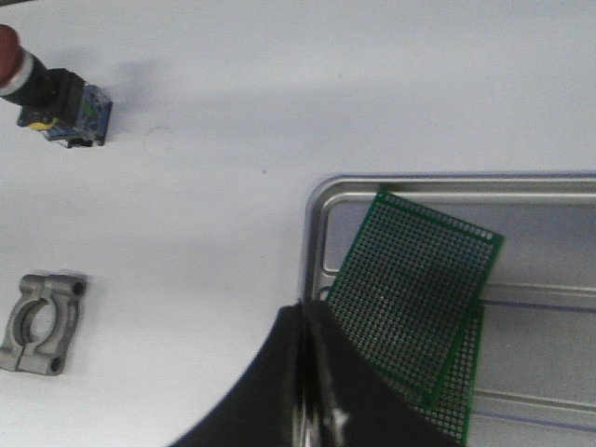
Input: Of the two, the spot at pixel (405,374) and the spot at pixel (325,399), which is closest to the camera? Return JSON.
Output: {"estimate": "spot at pixel (325,399)"}
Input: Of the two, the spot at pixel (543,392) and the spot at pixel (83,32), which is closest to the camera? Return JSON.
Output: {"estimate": "spot at pixel (543,392)"}
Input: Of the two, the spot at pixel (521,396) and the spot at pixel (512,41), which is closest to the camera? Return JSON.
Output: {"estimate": "spot at pixel (521,396)"}
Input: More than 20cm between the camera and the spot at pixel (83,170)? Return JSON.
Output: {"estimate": true}
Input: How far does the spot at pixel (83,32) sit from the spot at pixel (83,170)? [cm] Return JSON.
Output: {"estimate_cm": 11.5}
